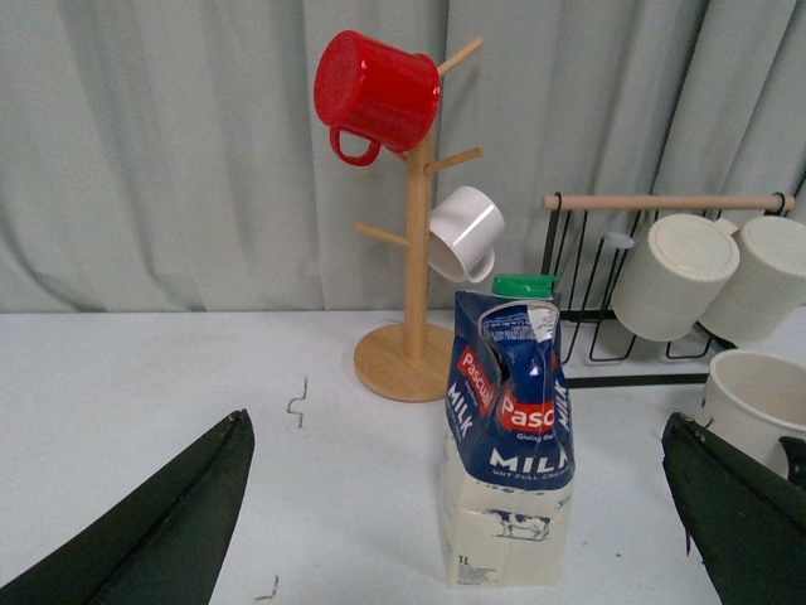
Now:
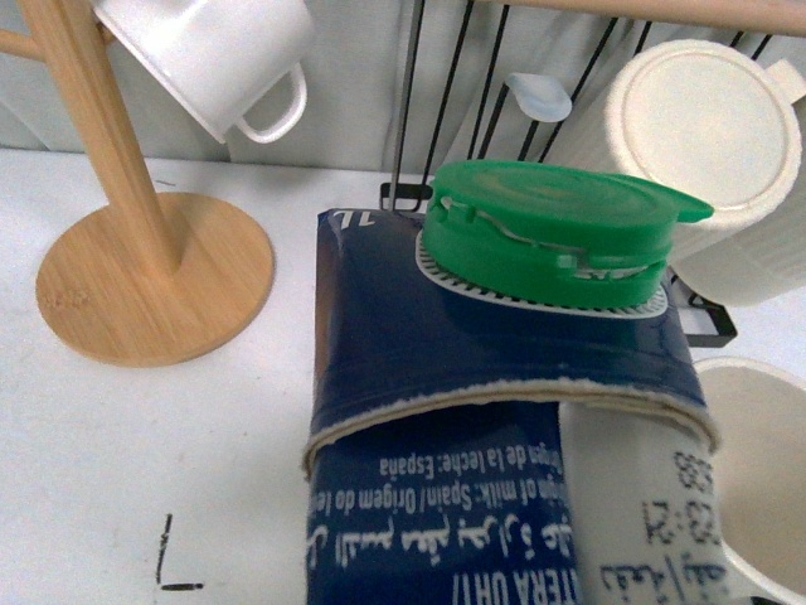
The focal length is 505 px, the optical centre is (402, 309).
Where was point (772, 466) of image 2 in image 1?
[790, 413]
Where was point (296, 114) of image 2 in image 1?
[488, 270]
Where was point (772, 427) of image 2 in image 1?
[781, 389]
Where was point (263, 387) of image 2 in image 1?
hidden
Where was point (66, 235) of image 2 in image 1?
[360, 343]
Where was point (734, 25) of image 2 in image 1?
[698, 207]
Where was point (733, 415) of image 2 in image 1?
[758, 388]
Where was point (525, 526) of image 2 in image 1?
on the gripper
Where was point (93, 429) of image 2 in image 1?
[404, 429]
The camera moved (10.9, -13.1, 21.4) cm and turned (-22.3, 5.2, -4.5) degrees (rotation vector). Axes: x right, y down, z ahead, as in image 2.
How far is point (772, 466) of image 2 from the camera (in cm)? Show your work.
Same point in image 1: (790, 413)
Lens distortion: small
Without the rotation = (790, 413) rotated by (22.3, -5.2, 4.5) degrees = (716, 240)
Disparity in y = 240 - 466 = -226 px
Pixels from centre = 240 - 309 = -69 px
Depth = (focal length * move down - pixels from centre * move ahead) / disparity = (505 * (-13.1) - (-69) * 21.4) / (-226) = (-6615.5 - (-1476.6)) / (-226) = -5138.9 / (-226) = 22.7 cm
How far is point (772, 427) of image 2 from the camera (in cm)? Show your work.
Same point in image 1: (781, 389)
Lens distortion: small
Without the rotation = (781, 389) rotated by (22.3, -5.2, 4.5) degrees = (716, 218)
Disparity in y = 218 - 427 = -209 px
Pixels from centre = 218 - 309 = -91 px
Depth = (focal length * move down - pixels from centre * move ahead) / disparity = (505 * (-13.1) - (-91) * 21.4) / (-209) = (-6615.5 - (-1947.4)) / (-209) = -4668.1 / (-209) = 22.3 cm
